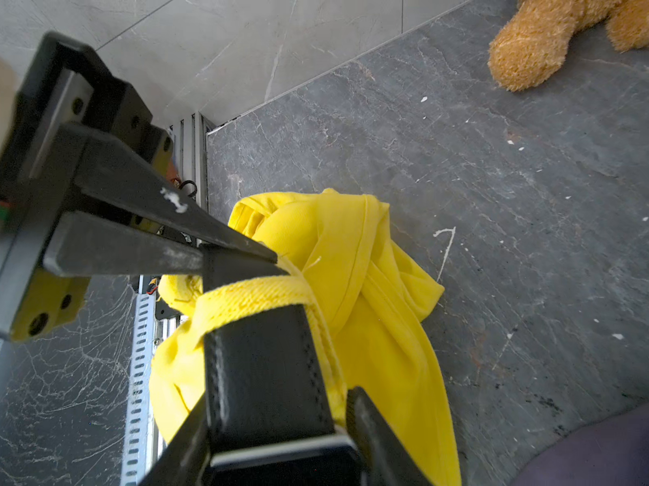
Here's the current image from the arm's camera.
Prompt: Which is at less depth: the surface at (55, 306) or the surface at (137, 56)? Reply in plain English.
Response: The surface at (55, 306) is closer to the camera.

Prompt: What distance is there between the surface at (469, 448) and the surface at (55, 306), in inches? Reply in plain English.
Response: Straight line: 12.8 inches.

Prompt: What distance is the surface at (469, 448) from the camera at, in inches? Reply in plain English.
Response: I'd estimate 10.4 inches.

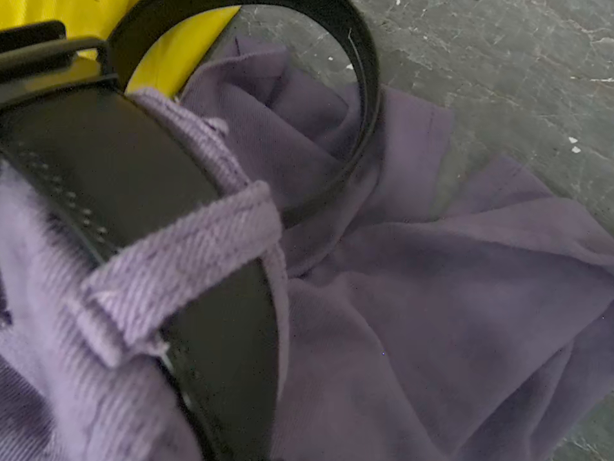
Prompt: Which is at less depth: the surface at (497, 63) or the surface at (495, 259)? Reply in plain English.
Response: The surface at (495, 259) is closer to the camera.

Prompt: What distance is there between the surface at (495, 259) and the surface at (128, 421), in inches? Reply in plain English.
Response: Straight line: 10.1 inches.

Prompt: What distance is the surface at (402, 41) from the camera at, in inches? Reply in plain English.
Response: I'd estimate 13.9 inches.

